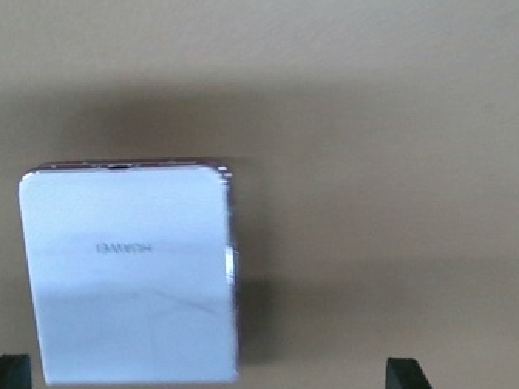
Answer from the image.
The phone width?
2.9 in

